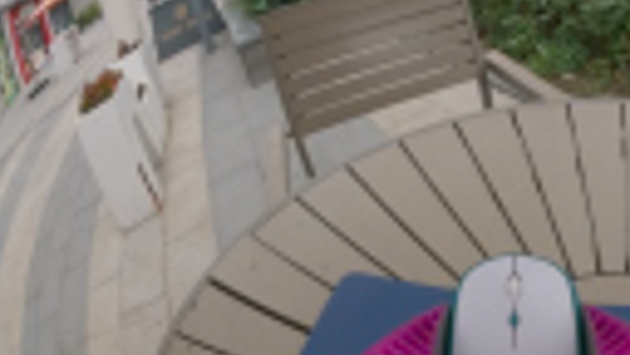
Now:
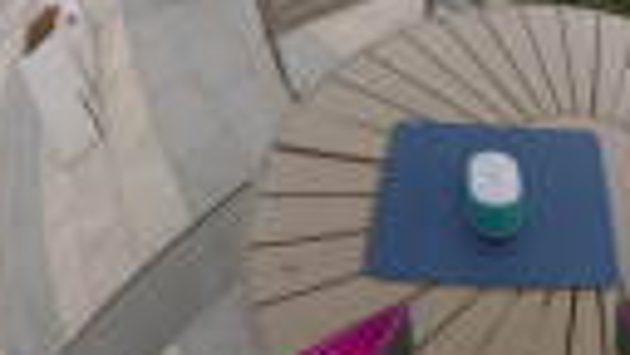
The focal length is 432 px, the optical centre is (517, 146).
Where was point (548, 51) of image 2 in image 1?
[598, 167]
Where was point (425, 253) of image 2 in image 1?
out of view
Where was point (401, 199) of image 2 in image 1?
out of view
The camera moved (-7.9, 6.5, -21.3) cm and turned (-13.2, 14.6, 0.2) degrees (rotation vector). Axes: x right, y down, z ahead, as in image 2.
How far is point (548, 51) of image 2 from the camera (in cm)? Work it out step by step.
Same point in image 1: (598, 167)
Lens distortion: small
With the camera's turn undone = (598, 167) rotated by (13.2, -14.6, -0.2) degrees = (487, 66)
Shift in x = 487 - 548 = -61 px
Pixels from centre = 487 - 517 = -30 px
Depth = (focal length * move right - pixels from centre * move ahead) / shift = (432 * (-7.9) - (-30) * (-21.3)) / (-61) = (-3412.8 - 639) / (-61) = -4051.8 / (-61) = 66.4 cm
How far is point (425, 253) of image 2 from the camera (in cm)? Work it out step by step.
Same point in image 1: out of view, so can't triangulate
Estimated depth: about 41.0 cm
